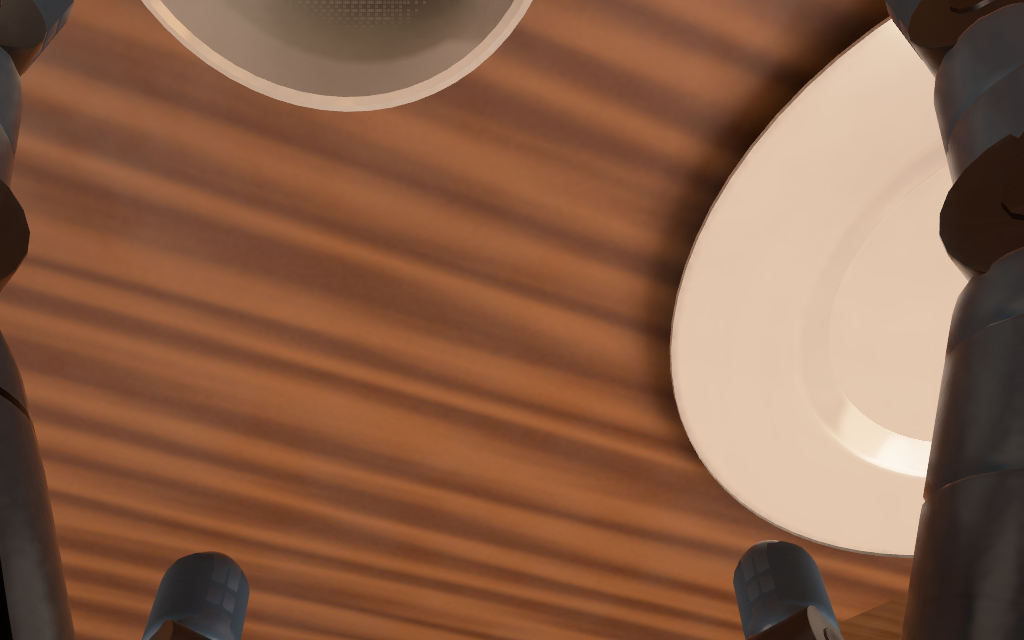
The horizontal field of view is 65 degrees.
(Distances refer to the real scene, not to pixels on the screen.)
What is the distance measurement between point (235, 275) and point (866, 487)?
26.4 cm

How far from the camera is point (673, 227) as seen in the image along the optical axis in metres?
0.276

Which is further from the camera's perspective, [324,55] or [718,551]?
[718,551]

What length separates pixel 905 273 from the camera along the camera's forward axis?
0.283 metres

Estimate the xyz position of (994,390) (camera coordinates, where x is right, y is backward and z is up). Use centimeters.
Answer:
(3.3, -5.4, -0.5)

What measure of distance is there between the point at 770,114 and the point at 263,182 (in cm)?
16.5

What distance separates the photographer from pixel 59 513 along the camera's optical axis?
34.7cm

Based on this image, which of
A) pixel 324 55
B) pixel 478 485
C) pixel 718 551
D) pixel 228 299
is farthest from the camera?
pixel 718 551

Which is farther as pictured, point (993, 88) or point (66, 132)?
point (66, 132)

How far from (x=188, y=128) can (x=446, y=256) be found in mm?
92

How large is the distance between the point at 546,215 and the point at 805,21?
99mm

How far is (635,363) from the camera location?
1.013 ft

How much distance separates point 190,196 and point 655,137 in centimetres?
15.4

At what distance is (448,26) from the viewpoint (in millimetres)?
182

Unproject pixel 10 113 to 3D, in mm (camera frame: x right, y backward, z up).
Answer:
(-49, -77, 20)

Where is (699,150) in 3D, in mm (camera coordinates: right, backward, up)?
(61, -260, 55)

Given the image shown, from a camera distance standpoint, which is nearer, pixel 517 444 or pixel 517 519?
pixel 517 444

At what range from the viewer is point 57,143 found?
0.253m

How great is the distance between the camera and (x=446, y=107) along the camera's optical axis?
250 mm

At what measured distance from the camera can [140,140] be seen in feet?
0.830

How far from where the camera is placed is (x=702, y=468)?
34.2 cm

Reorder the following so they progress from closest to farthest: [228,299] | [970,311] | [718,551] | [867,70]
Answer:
[970,311] < [867,70] < [228,299] < [718,551]

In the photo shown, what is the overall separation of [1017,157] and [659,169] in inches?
7.90
